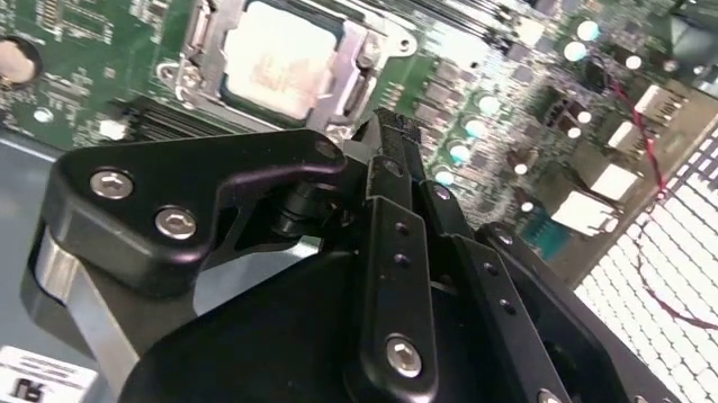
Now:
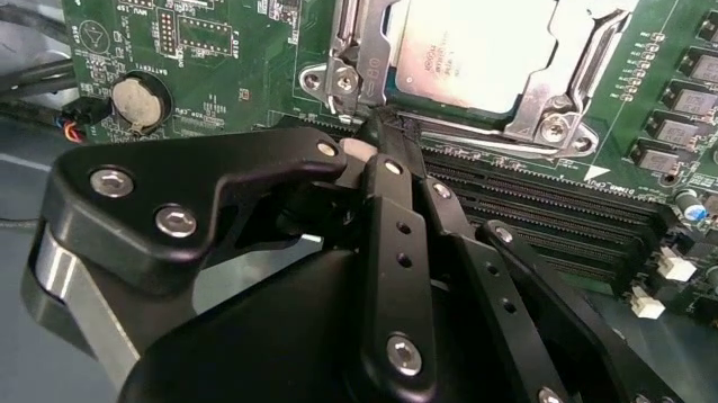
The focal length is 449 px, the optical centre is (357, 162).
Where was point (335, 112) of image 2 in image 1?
[182, 99]
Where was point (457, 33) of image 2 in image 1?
[271, 59]
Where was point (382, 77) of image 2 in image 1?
[217, 79]
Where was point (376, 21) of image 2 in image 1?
[217, 40]
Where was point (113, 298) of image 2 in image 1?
on the gripper
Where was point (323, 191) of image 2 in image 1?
on the gripper
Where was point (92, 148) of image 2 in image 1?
on the gripper
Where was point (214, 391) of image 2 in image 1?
on the gripper
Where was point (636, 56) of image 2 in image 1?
[386, 96]
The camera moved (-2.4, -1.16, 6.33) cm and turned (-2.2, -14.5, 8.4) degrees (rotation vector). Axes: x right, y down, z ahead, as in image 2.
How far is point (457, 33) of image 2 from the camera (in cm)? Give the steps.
Same point in image 1: (271, 59)
Lens distortion: small
With the camera's turn undone = (271, 59) rotated by (2.2, 14.5, -8.4) degrees = (370, 48)
Parallax in x = 370 - 457 = -87 px
Pixels from centre = 370 - 357 = 13 px
Depth = (focal length * move right - pixels from centre * move ahead) / parallax = (449 * (-2.4) - 13 * 6.33) / (-87) = (-1077.6 - 82.29) / (-87) = -1159.89 / (-87) = 13.3 cm
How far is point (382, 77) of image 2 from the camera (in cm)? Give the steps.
Same point in image 1: (217, 79)
Lens distortion: small
With the camera's turn undone = (217, 79) rotated by (2.2, 14.5, -8.4) degrees = (323, 78)
Parallax in x = 323 - 382 = -59 px
Pixels from centre = 323 - 357 = -34 px
Depth = (focal length * move right - pixels from centre * move ahead) / parallax = (449 * (-2.4) - (-34) * 6.33) / (-59) = (-1077.6 - (-215.22)) / (-59) = -862.38 / (-59) = 14.6 cm
